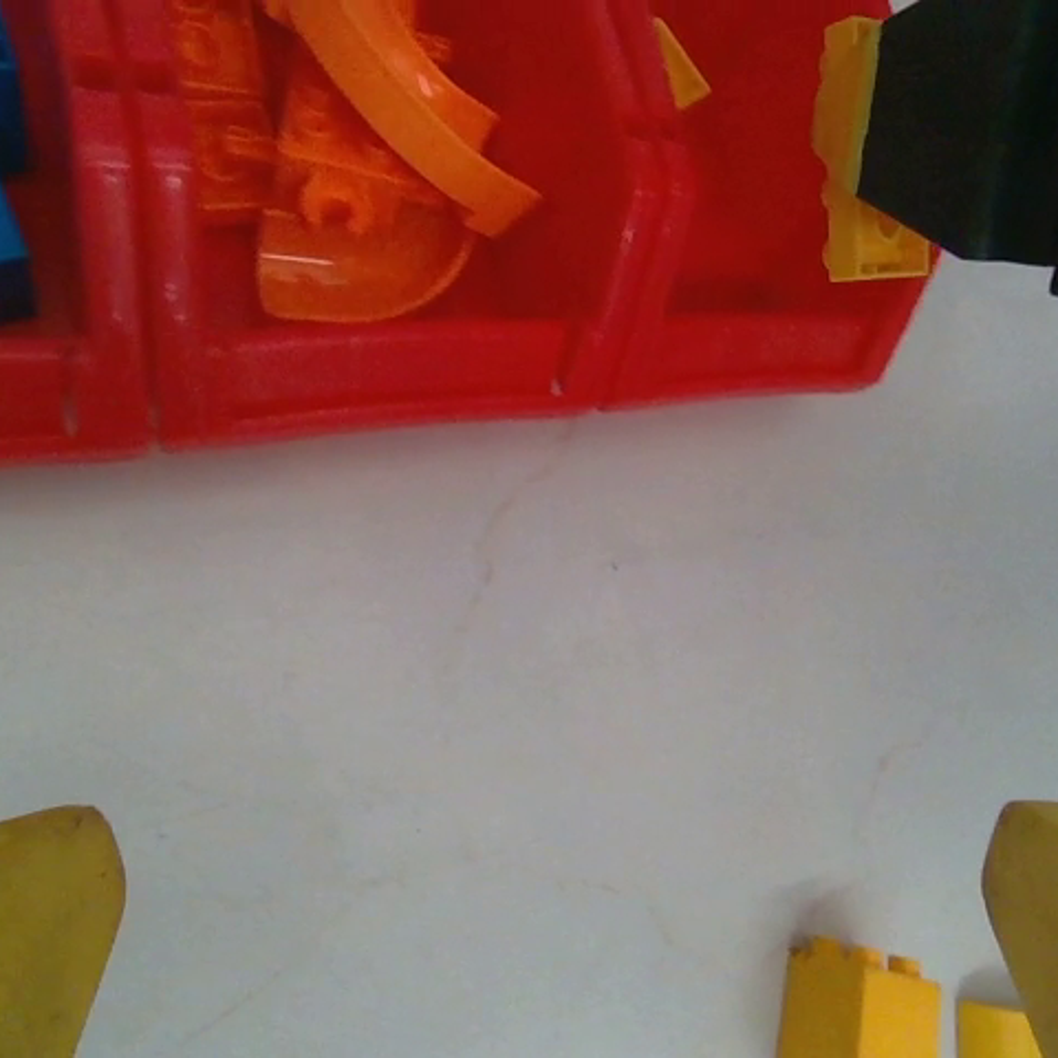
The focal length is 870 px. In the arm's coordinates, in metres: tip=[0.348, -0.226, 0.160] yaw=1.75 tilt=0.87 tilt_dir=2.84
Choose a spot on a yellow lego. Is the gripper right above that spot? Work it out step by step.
Yellow lego: at (851, 1003)
Where the gripper would land: (275, 821)
Offset right in the image: about 0.162 m
Offset up in the image: about -0.053 m
Image right, in the arm's axes = (cos(yaw), sin(yaw)) = (cos(1.75), sin(1.75)) = (-0.178, 0.984)
Image up, in the arm's axes = (-sin(yaw), cos(yaw)) = (-0.984, -0.178)
Move = offset right * image right + offset up * image up = 0.162 * (-0.178, 0.984) + (-0.053) * (-0.984, -0.178) = (0.023, 0.169) m
Target = tip + move = (0.348, -0.226) + (0.023, 0.169) = (0.371, -0.057) m
Distance to move = sqrt(0.023^2 + 0.169^2) = 0.171 m
Lined up (within 0.02 m)? 0.171 >= 0.02, so no
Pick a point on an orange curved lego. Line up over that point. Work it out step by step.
Orange curved lego: at (362, 243)
Where the gripper would land: (275, 821)
Offset right in the image: about 0.006 m
Offset up in the image: about 0.151 m
Image right, in the arm's axes = (cos(yaw), sin(yaw)) = (cos(1.75), sin(1.75)) = (-0.178, 0.984)
Image up, in the arm's axes = (-sin(yaw), cos(yaw)) = (-0.984, -0.178)
Move = offset right * image right + offset up * image up = 0.006 * (-0.178, 0.984) + 0.151 * (-0.984, -0.178) = (-0.150, -0.021) m
Target = tip + move = (0.348, -0.226) + (-0.150, -0.021) = (0.198, -0.247) m
Distance to move = sqrt((-0.150)^2 + (-0.021)^2) = 0.151 m
Lined up before moving (within 0.02 m)? 0.151 >= 0.02, so no
